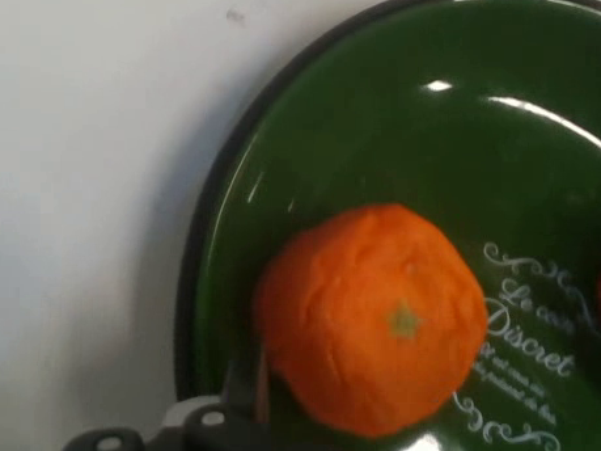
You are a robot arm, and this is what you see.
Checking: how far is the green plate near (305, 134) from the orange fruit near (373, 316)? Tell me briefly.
7 cm or so.
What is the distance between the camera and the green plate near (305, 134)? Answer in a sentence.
The camera is 25 cm from the green plate near (305, 134).
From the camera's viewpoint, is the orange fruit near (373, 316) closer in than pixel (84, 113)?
yep
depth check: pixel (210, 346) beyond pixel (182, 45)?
nope
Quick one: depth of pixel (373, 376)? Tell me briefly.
Estimated at 20 cm.
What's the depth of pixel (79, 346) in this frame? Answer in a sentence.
Its depth is about 23 cm.
